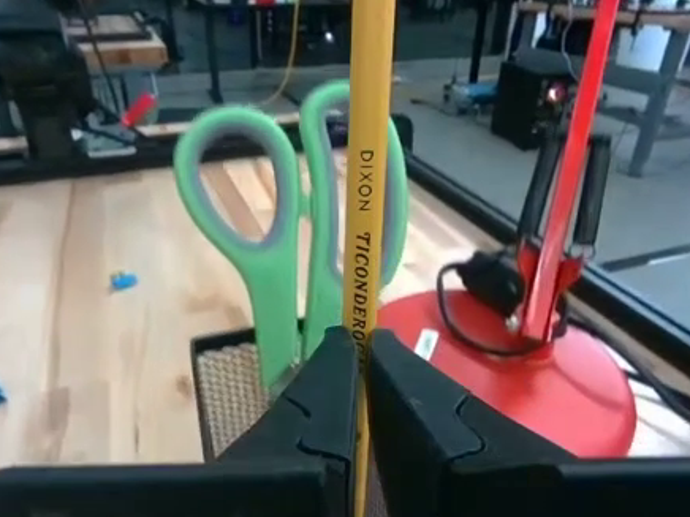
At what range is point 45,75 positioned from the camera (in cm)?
49.4

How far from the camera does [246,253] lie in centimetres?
16.3

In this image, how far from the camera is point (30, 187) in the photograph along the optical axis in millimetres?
526

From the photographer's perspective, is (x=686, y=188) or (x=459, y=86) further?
(x=459, y=86)

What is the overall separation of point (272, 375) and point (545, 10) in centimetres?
384.2

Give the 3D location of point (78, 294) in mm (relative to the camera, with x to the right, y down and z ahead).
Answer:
(-191, 26, 360)

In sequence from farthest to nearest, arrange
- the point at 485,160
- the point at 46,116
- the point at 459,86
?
the point at 459,86 → the point at 485,160 → the point at 46,116

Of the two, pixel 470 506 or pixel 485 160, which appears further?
pixel 485 160

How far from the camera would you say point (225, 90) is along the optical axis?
13.758ft

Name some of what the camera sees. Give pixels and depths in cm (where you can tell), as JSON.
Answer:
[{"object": "yellow wooden pencil", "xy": [371, 155], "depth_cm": 9.7}, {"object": "green-handled scissors", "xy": [269, 218]}]

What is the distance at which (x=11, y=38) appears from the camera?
47.2 centimetres

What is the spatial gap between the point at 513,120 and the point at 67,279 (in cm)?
342.9

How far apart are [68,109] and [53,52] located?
62mm

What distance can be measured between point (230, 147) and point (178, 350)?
13.98 inches

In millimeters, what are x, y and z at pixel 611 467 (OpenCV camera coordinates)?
(19, 15, 38)

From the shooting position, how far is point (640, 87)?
3020 mm

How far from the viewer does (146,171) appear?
1.885 ft

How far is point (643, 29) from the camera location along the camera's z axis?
3162 millimetres
